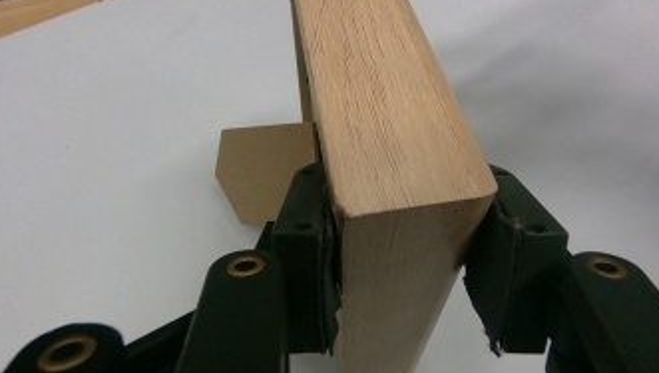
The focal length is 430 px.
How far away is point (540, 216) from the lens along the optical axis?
6.6 cm

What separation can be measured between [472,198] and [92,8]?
360 mm

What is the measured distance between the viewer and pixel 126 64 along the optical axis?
0.290 m

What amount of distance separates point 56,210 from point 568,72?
12.05 inches

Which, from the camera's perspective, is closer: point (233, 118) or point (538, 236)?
point (538, 236)

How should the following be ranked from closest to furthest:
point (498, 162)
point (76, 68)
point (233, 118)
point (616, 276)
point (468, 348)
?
point (616, 276), point (468, 348), point (498, 162), point (233, 118), point (76, 68)

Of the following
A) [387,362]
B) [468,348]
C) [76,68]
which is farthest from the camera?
[76,68]

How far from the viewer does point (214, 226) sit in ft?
0.691

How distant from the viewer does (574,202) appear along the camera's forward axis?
210 mm

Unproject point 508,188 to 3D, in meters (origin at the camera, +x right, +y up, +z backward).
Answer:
(0.033, 0.000, -0.078)

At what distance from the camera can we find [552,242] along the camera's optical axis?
0.061 meters

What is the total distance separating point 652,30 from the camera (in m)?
0.296

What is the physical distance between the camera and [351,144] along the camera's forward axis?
0.070 m

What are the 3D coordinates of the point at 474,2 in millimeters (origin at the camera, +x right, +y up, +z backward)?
(112, 141, -324)

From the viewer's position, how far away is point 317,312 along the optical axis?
0.074 m

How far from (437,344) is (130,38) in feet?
0.920

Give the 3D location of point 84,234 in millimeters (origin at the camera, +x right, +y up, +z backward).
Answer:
(-115, -22, -212)

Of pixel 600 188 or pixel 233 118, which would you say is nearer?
pixel 600 188

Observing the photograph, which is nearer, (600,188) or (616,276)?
(616,276)

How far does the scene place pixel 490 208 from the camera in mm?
72
